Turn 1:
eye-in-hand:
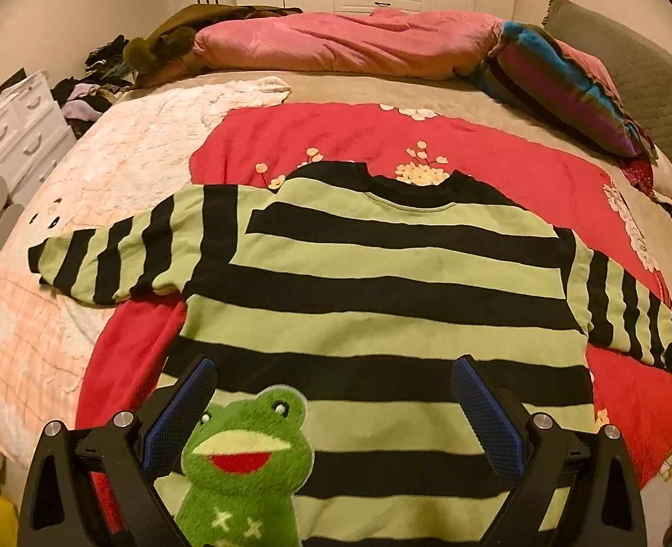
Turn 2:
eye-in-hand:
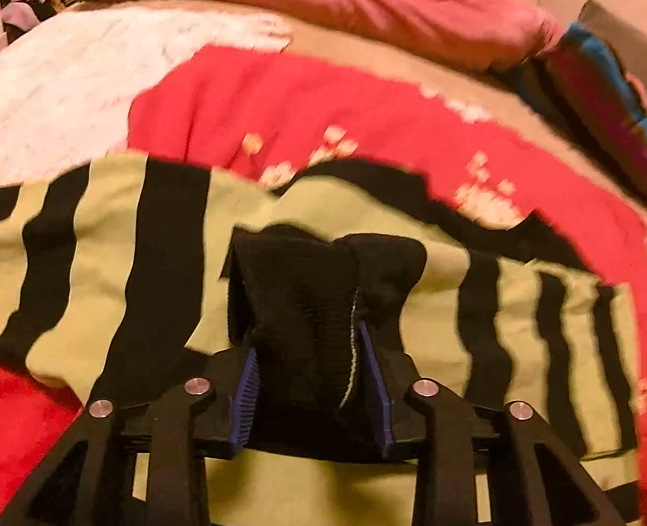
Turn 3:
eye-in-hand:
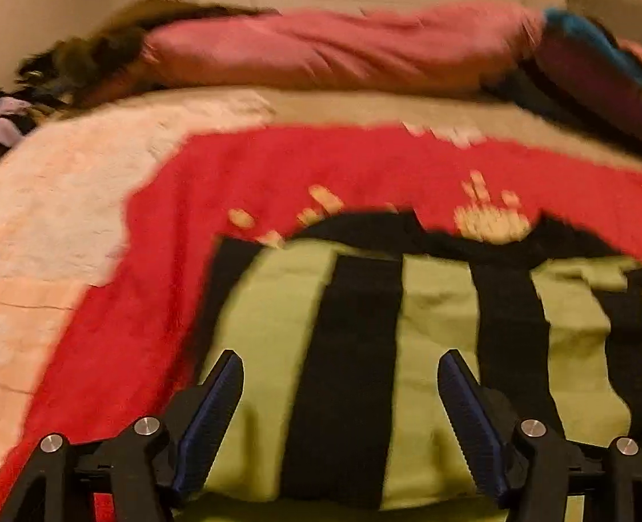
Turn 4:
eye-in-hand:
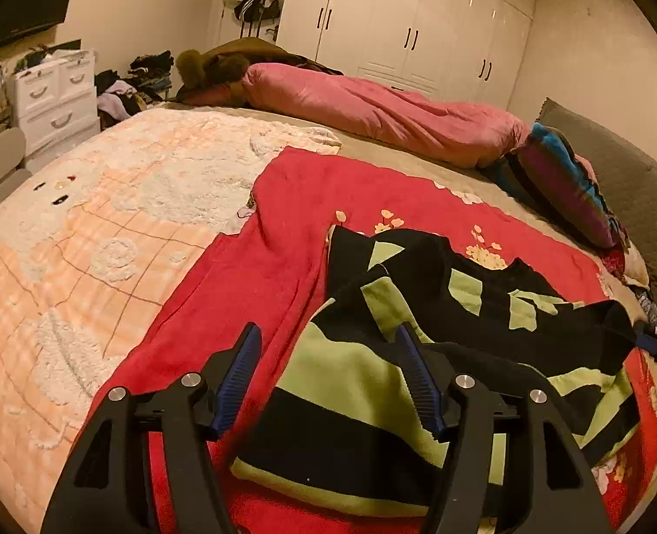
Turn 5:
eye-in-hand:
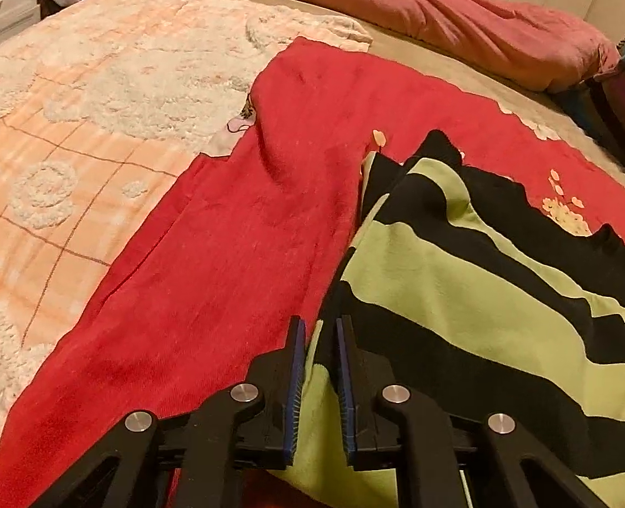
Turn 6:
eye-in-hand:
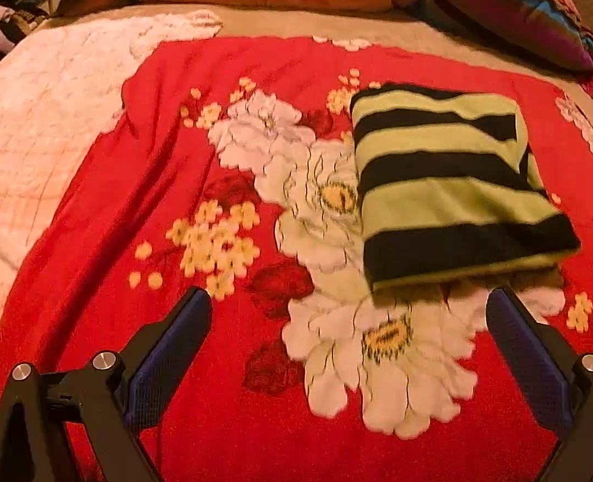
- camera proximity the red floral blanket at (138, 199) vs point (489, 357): point (489, 357)
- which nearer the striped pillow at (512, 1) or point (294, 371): point (294, 371)
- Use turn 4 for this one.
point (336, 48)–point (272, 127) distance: 79.4 inches
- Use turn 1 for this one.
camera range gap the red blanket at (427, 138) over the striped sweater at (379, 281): 6.0 inches
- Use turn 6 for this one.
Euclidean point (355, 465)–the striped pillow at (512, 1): 36.0 inches
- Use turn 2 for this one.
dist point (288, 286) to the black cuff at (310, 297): 0.4 inches
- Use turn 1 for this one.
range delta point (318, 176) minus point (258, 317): 3.4 inches
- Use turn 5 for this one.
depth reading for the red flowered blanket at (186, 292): 6.3 inches
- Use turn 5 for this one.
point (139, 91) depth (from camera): 10.7 inches
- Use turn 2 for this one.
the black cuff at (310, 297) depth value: 4.6 inches
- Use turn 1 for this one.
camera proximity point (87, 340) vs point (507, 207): point (87, 340)
